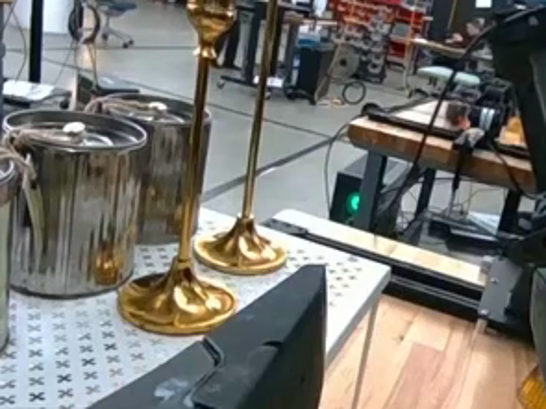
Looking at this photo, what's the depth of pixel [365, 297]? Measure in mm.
Estimated at 421 millimeters.
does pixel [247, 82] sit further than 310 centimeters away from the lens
yes
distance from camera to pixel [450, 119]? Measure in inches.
Roughly 76.0 inches.
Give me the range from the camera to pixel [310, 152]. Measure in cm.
Roughly 443.9 centimeters.
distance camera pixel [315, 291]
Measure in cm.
Close to 9.4 centimeters.
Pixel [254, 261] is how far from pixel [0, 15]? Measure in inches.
I'd say 150.9 inches.
